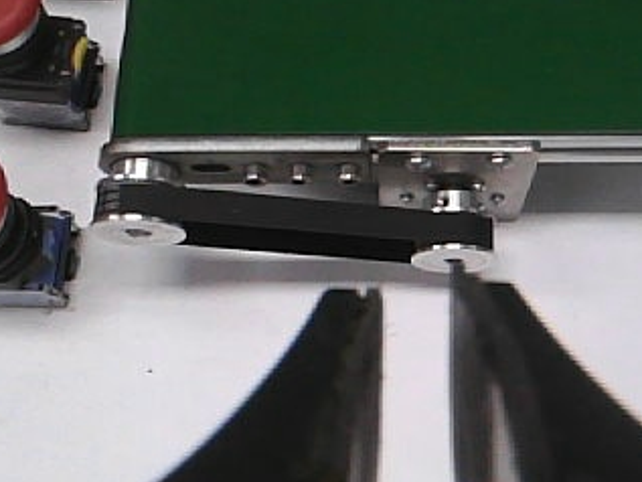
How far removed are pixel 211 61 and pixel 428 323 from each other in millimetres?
116

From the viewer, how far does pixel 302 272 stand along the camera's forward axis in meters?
0.358

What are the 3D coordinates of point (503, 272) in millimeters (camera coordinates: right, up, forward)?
(64, -11, 348)

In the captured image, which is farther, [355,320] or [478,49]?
[478,49]

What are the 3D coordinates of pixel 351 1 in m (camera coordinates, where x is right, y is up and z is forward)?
(0.009, 0.076, 0.308)

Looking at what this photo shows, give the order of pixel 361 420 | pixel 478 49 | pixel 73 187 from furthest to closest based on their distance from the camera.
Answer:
pixel 73 187 > pixel 478 49 > pixel 361 420

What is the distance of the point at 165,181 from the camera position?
301 mm

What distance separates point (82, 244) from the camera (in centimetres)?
36.8

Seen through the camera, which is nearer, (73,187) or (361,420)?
(361,420)

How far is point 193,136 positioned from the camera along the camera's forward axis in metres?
0.299

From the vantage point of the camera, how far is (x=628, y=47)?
293 mm

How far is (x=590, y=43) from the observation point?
295 mm

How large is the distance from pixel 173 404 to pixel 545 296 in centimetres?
13.1

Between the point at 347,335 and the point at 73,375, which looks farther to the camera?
the point at 73,375

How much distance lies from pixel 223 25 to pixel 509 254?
128mm

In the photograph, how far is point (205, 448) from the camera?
0.088 metres

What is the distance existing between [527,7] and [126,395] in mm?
186

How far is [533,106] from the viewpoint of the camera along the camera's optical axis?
0.291 meters

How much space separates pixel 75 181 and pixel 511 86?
17.0cm

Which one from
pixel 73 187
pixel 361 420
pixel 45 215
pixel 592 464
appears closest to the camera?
pixel 592 464

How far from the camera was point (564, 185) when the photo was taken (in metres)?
0.355

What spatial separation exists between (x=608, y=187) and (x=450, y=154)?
89 millimetres

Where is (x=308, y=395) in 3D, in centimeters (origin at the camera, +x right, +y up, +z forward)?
(-0.1, -1.4, 9.5)
